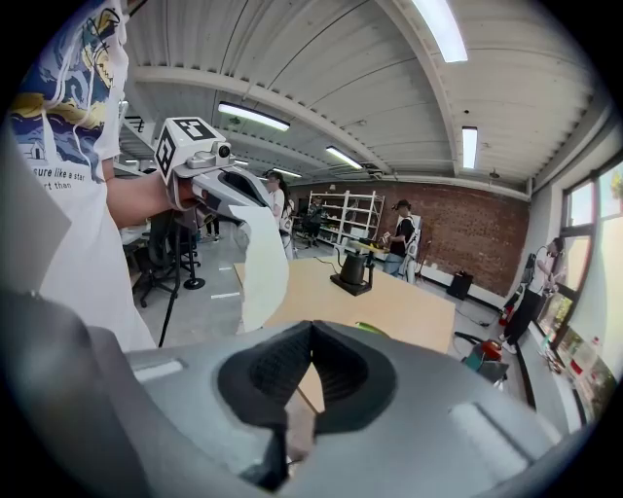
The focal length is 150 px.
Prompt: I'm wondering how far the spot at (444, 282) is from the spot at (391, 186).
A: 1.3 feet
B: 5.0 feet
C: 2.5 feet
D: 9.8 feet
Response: D: 9.8 feet

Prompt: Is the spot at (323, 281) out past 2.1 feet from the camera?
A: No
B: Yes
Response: B: Yes

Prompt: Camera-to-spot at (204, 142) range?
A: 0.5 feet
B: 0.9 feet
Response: A: 0.5 feet

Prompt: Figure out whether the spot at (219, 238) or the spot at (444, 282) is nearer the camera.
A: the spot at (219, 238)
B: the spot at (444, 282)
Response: B: the spot at (444, 282)

